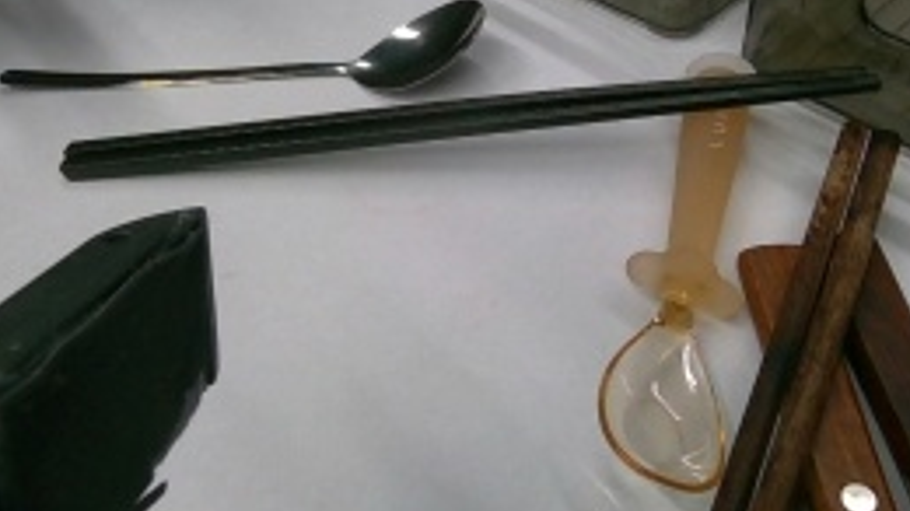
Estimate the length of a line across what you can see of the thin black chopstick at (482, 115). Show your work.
True size ≈ 23.6 cm
Edge pixels: (63, 164), (866, 72)
Apparent size = √((866 - 63)² + (164 - 72)²) = 808 px
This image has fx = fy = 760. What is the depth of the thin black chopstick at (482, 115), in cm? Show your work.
Depth = focal length · true size / apparent size = 760 · 23.6 / 808 = 22.2 cm
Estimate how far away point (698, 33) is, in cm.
25.4
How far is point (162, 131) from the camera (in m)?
0.253
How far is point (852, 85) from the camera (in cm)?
19.8
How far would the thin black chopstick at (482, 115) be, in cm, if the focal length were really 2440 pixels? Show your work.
Depth = focal length · true size / apparent size = 2440 · 23.6 / 808 = 71.3 cm
